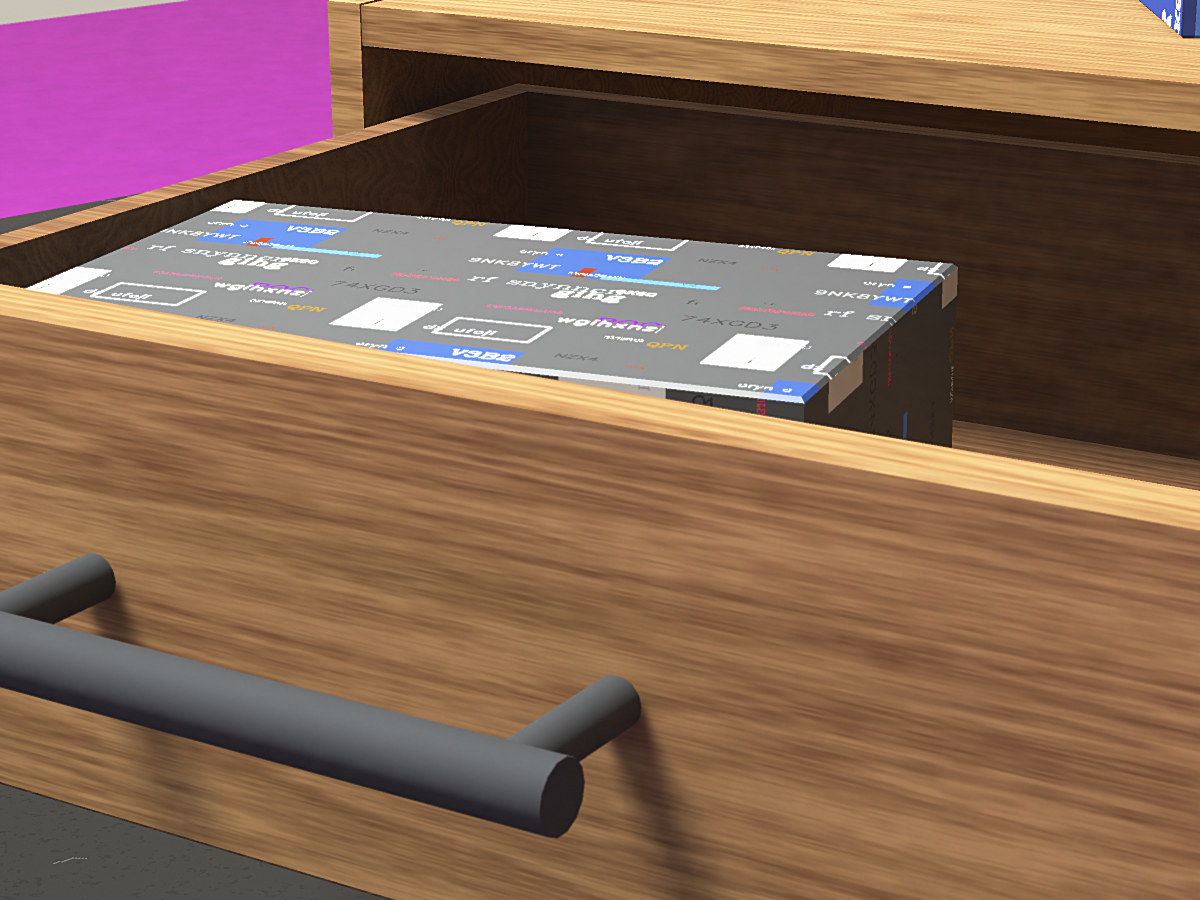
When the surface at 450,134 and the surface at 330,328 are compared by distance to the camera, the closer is the surface at 330,328.
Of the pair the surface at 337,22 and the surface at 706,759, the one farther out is the surface at 337,22.
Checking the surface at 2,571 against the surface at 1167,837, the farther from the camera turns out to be the surface at 2,571.
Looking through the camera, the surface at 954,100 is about 22 inches away.
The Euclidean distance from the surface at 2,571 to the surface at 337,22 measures 9 inches.
